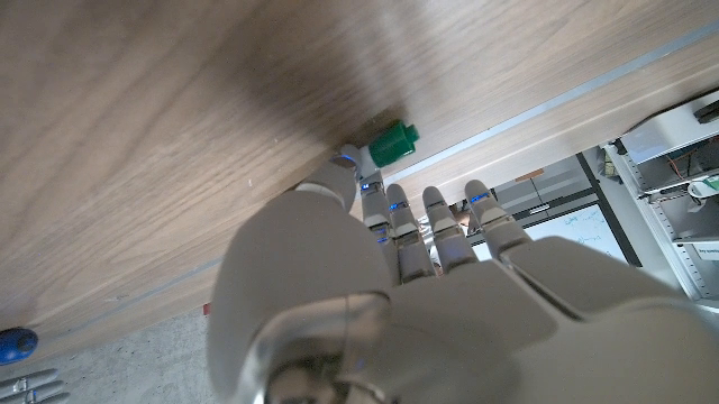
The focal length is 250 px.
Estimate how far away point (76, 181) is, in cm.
10.7
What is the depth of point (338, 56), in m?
0.092
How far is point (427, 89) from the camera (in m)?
0.125
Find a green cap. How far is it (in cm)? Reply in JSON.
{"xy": [393, 145], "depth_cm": 13.5}
